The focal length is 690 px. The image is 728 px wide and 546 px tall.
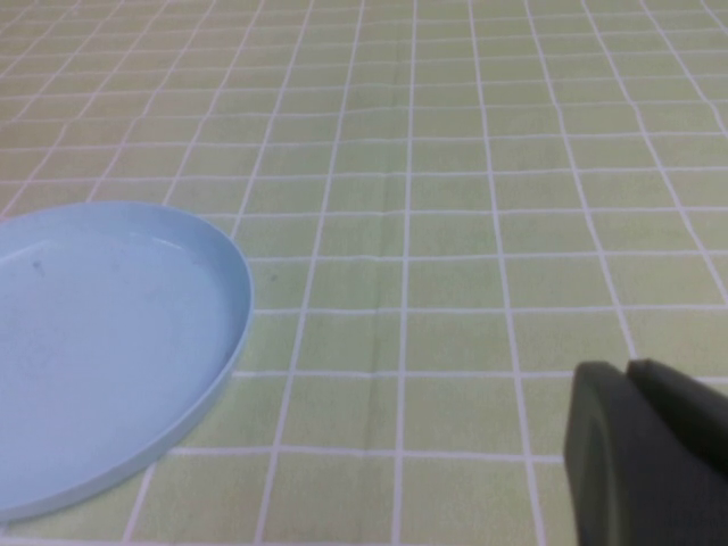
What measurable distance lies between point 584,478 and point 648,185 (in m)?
0.33

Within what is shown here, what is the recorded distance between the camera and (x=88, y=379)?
311 millimetres

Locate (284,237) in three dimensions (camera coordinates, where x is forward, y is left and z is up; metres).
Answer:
(0.383, 0.042, 0.028)

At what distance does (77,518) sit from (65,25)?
538mm

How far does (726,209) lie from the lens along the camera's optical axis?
375mm

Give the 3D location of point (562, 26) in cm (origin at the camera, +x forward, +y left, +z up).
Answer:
(57.7, -16.7, 21.7)

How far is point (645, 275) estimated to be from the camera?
13.38 inches

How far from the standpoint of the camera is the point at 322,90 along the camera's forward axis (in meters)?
0.52

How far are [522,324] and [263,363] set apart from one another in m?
0.12

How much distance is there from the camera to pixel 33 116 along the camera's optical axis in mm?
512

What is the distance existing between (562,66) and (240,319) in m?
0.34

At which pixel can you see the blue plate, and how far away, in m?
[104, 341], 0.328 m

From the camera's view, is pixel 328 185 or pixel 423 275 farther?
pixel 328 185

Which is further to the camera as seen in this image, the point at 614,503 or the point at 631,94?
the point at 631,94

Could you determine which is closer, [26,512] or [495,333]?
[26,512]

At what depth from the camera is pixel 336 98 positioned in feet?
1.66

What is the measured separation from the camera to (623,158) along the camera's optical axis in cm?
42.0

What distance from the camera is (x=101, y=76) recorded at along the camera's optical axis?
0.56m
